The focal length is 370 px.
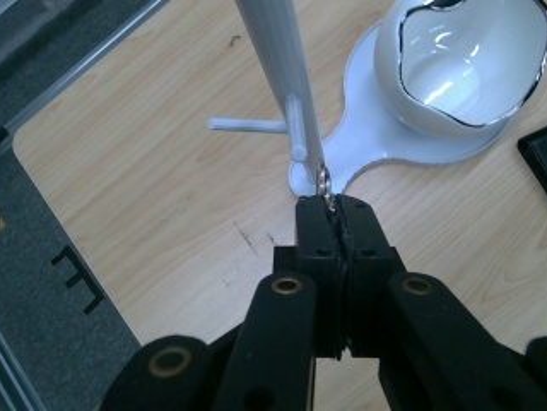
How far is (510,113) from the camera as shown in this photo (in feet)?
0.916

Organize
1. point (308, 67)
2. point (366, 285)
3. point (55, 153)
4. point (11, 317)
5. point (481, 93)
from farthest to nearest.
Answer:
point (11, 317), point (55, 153), point (308, 67), point (481, 93), point (366, 285)

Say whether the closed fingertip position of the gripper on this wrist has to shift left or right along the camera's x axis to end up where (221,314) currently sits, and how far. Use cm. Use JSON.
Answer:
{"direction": "left", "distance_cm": 6.6}

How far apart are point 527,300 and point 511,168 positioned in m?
0.121

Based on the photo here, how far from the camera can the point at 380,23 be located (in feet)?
1.276

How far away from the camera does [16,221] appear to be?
1169 mm

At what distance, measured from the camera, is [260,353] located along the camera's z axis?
0.056 m

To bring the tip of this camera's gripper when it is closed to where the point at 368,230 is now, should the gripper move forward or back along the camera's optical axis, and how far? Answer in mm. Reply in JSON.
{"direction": "back", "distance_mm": 27}

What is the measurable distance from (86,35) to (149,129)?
39.63 inches

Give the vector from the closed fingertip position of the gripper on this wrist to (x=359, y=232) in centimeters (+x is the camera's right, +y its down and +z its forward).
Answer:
(0.4, -0.1, -2.8)

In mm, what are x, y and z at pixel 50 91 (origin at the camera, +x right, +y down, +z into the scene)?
(-685, -351, 1173)

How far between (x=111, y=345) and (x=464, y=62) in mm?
1072

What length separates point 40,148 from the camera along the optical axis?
0.440 meters

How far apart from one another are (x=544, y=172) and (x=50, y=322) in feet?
4.016

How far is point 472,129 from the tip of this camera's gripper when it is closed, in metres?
0.230

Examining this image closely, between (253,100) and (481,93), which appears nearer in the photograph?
(481,93)

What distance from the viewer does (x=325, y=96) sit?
385 mm

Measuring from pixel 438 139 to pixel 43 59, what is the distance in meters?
1.302

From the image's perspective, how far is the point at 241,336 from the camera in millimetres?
59

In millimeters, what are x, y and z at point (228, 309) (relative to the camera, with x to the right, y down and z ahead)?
(-44, 101, 365)

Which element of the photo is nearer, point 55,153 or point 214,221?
point 214,221

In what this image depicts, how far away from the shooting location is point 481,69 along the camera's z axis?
1.100 feet

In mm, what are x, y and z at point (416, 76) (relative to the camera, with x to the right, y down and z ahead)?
(139, -126, 353)

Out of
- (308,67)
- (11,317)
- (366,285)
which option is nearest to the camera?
(366,285)

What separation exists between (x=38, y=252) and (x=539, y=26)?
1279 mm

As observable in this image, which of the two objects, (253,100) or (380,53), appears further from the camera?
(253,100)

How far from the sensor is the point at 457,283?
329 mm
